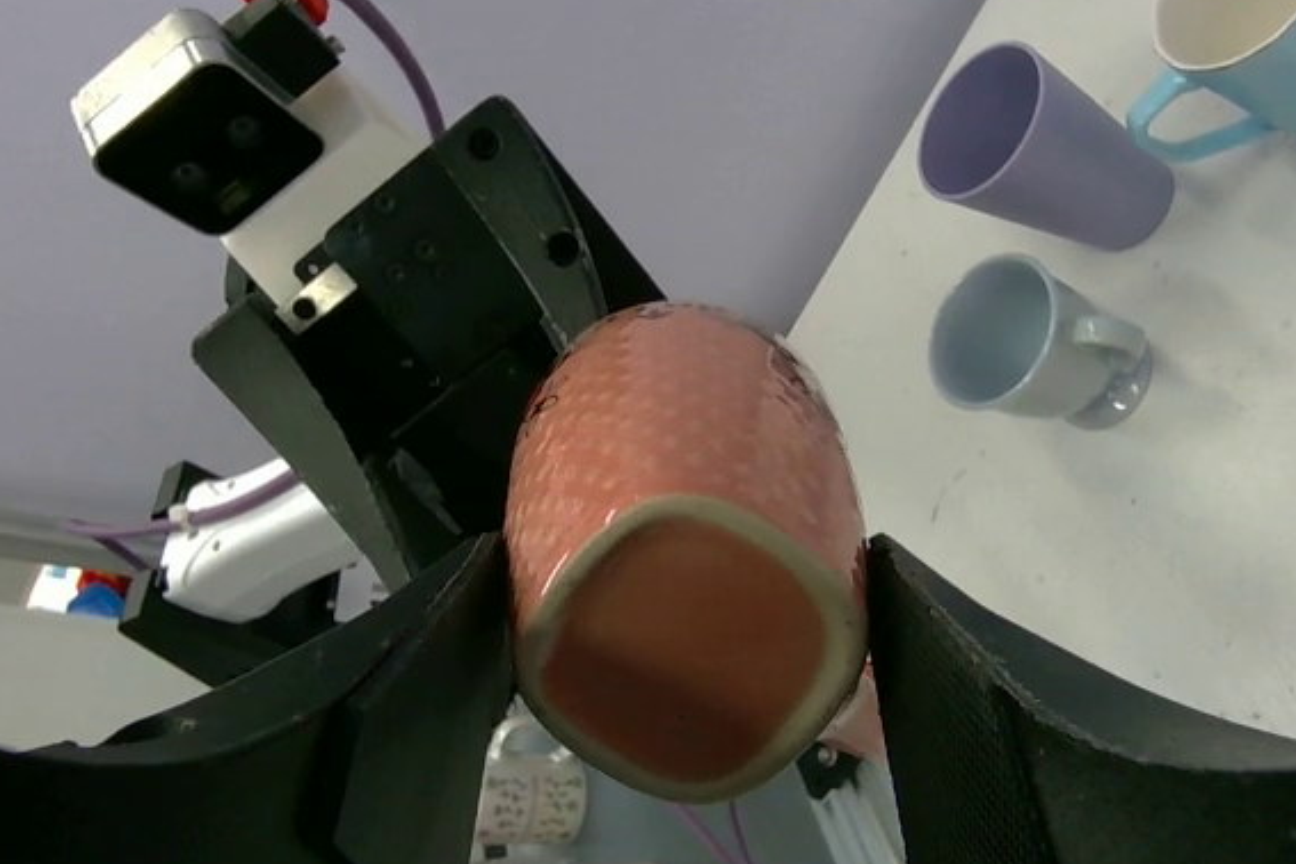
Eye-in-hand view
What is the depth value of the salmon-pink mug at x=675, y=456?
12.3 centimetres
How wide does the lavender mug at x=1041, y=147 measure?
7.3 centimetres
Looking at the picture, what's the actual width of the salmon-pink mug at x=675, y=456?
5.1 centimetres
The salmon-pink mug at x=675, y=456 — how long is it?
8.3 centimetres
